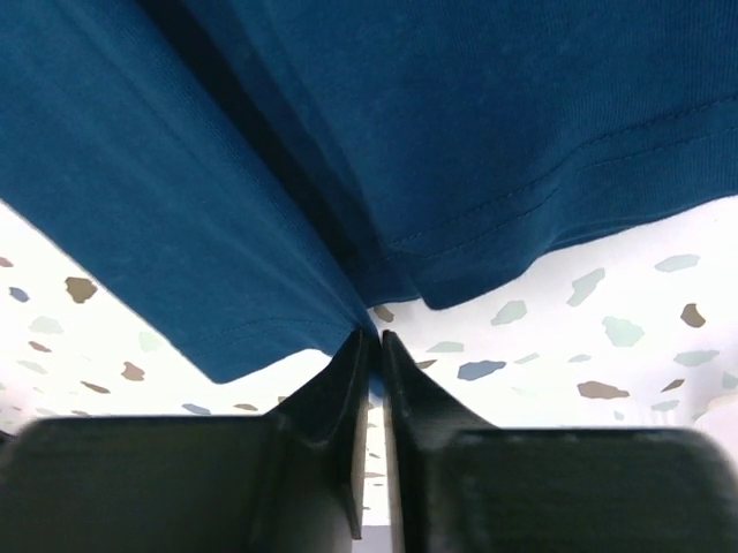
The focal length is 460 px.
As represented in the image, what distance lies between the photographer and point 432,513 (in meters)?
0.034

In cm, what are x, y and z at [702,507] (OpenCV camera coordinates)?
(2.2, 1.5, 3.0)

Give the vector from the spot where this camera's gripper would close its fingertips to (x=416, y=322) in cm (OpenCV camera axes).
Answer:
(1.6, -0.4, 2.0)

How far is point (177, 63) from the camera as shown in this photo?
10.2cm

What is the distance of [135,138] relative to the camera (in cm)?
12.2

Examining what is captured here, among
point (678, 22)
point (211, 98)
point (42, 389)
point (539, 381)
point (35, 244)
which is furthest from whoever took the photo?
point (42, 389)

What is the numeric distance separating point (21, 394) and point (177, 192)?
8.42 inches

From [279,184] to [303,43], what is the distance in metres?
0.042

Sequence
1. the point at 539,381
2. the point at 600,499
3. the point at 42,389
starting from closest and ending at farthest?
the point at 600,499 → the point at 539,381 → the point at 42,389

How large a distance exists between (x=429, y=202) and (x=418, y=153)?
0.012 meters

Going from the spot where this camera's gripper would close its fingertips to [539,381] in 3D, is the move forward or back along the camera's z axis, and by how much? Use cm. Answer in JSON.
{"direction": "forward", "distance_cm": 4.2}

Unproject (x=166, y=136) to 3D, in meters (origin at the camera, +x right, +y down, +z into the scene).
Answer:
(-0.056, -0.039, 0.119)

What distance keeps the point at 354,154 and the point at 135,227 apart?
85mm

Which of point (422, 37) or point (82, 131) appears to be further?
point (82, 131)

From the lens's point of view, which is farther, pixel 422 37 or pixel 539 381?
pixel 539 381

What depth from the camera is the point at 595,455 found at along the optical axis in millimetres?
32

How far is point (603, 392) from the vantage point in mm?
192

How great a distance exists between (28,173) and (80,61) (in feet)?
0.158

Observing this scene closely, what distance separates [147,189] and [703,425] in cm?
22.8

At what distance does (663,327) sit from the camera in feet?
0.515

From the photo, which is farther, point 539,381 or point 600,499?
point 539,381

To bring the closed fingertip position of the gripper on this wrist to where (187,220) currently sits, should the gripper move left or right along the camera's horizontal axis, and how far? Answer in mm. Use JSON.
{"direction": "left", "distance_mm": 58}

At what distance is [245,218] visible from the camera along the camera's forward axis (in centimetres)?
13.4

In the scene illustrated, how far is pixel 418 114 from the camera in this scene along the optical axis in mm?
99

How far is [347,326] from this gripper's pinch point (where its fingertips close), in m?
0.012

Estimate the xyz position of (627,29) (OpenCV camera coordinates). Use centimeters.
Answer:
(4.8, -4.9, 8.7)

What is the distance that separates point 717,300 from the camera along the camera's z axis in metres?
0.144
